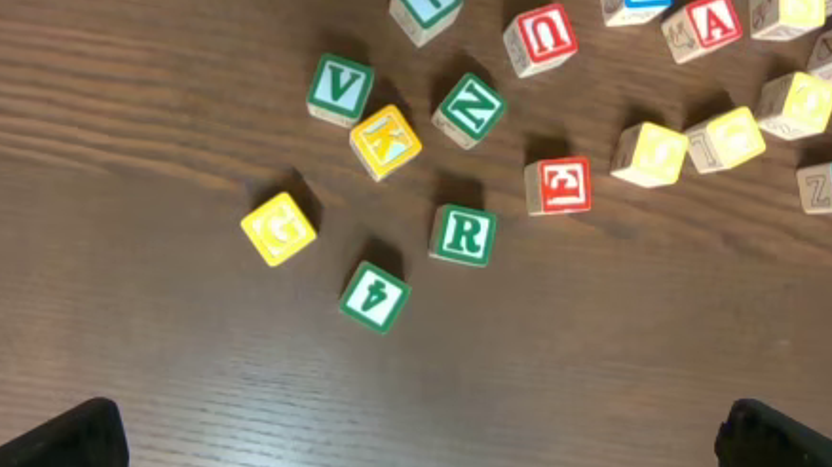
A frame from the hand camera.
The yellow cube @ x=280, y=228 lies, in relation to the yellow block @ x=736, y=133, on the left side of it in the image.
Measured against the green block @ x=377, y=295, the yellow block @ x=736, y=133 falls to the right in the image.
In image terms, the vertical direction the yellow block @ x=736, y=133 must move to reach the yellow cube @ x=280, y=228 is down.
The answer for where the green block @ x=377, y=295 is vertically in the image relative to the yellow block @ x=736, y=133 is down.
